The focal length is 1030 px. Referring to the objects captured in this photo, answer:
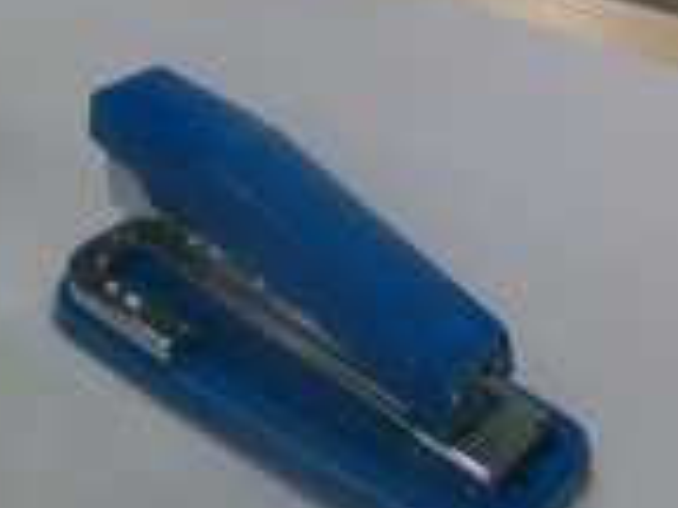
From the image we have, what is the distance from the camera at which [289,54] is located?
395mm

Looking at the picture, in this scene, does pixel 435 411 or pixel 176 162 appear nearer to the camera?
pixel 435 411

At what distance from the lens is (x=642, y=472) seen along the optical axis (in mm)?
230

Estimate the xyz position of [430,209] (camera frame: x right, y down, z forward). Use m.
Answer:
(0.027, -0.013, 0.311)

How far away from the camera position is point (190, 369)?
233 mm

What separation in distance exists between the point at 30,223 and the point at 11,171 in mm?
32

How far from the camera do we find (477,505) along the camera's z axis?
0.203 metres

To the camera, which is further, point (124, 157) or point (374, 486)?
point (124, 157)

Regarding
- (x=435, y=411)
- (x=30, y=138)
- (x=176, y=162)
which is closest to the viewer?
(x=435, y=411)

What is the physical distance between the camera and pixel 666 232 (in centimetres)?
30.7

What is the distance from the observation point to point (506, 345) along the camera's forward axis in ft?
0.698

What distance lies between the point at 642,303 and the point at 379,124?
11.4 cm

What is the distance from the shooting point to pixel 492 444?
0.209 metres

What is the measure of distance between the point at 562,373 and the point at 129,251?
4.37 inches

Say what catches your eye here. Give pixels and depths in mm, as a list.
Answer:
- stapler (317, 312): 216 mm

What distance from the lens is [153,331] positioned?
0.236 metres

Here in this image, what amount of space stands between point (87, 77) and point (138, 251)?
142 millimetres

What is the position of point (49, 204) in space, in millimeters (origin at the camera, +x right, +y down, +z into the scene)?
(-88, -15, 304)
